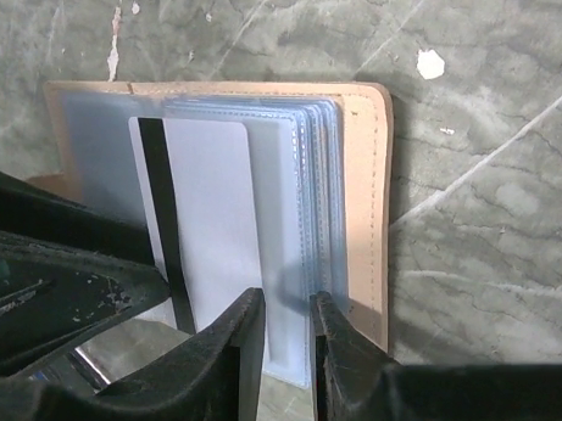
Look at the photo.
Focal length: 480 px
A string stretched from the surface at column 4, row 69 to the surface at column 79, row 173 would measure 0.077 m.
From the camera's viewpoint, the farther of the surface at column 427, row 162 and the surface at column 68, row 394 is the surface at column 427, row 162.
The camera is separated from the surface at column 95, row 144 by 0.198 m.
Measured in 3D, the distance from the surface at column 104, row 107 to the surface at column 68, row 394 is 0.169 m.
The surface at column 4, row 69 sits 0.244 m from the camera.
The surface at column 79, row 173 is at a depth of 0.214 m.
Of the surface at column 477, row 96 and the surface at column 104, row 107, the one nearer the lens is the surface at column 477, row 96.
